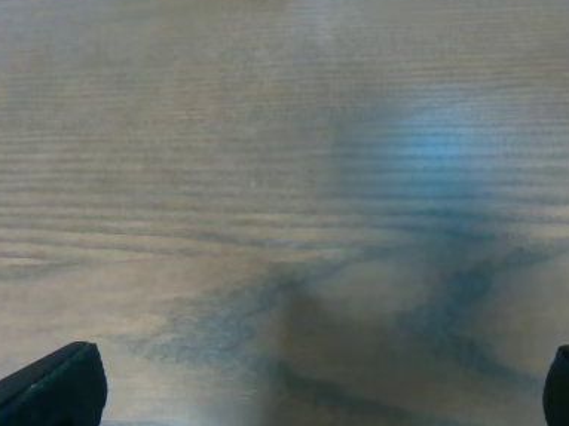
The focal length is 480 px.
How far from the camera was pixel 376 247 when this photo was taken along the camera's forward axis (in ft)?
0.691

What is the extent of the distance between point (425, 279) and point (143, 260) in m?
0.126

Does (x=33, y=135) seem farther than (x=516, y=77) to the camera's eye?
Yes

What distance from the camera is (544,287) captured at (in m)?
0.193

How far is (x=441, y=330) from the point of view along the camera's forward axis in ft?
0.630

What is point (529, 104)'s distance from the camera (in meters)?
0.229

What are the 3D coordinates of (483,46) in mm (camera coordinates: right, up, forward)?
(107, 89, 247)

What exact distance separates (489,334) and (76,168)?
0.210 meters

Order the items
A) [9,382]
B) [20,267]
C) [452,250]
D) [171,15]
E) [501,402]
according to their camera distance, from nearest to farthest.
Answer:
[9,382] < [501,402] < [452,250] < [20,267] < [171,15]

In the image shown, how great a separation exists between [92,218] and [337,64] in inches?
5.78

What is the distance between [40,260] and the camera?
0.761ft

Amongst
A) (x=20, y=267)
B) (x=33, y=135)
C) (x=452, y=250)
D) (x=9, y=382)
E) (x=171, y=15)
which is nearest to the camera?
(x=9, y=382)

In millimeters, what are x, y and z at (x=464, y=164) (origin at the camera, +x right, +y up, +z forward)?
(85, 23, 220)

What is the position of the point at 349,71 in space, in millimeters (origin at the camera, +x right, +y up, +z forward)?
(35, 75, 253)

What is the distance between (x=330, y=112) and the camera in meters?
0.244

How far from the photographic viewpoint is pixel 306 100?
0.248 m

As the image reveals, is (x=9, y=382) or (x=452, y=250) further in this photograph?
(x=452, y=250)

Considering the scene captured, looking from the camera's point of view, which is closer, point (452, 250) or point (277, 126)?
point (452, 250)

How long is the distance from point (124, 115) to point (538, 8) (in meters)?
0.234

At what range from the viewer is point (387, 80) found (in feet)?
0.810

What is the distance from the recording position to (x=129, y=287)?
22.0 cm

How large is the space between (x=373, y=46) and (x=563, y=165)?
0.115m

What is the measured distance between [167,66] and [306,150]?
0.324 feet
